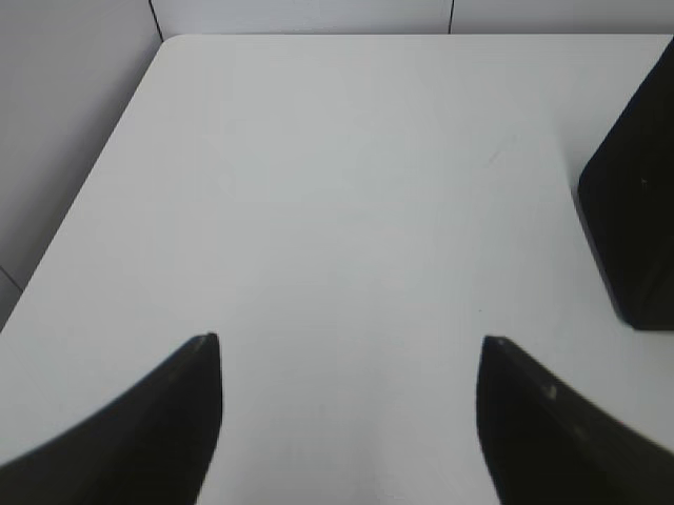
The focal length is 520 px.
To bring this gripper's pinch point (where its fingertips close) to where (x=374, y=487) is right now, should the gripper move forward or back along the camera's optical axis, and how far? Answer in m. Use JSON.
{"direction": "forward", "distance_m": 0.197}

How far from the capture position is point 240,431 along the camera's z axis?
345mm

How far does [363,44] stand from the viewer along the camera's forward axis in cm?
68.7

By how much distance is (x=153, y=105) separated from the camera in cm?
61.5

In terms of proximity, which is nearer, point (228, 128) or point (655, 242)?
point (655, 242)

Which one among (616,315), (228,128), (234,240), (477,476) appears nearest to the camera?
(477,476)

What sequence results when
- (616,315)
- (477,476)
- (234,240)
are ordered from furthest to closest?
(234,240) > (616,315) > (477,476)

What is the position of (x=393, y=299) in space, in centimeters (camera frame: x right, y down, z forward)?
(4.5, 5.1, 40.9)

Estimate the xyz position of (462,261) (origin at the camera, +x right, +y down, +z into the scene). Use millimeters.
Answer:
(104, 22, 430)

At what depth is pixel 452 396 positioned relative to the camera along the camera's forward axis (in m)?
0.353

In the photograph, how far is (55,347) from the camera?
394 mm

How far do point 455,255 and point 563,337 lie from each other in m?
0.104

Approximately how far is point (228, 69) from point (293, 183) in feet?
0.798

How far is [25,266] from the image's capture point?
0.482m

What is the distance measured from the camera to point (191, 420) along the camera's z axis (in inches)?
3.93

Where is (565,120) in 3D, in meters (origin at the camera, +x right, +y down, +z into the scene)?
(0.241, -0.121, 0.551)

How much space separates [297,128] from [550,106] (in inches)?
10.92

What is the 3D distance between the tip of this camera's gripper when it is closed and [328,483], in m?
0.233

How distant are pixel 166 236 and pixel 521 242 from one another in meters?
0.311

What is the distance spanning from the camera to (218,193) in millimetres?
503

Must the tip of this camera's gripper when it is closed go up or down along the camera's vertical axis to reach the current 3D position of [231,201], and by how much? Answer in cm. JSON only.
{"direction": "up", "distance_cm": 6.4}

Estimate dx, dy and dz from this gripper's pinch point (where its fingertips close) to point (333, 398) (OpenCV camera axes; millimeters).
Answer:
(-5, 80, 236)

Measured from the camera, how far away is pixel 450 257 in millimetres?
434

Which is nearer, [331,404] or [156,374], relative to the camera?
[156,374]

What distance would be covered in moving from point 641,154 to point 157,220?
403 millimetres

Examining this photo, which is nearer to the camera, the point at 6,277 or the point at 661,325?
the point at 661,325

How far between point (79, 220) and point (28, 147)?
80mm
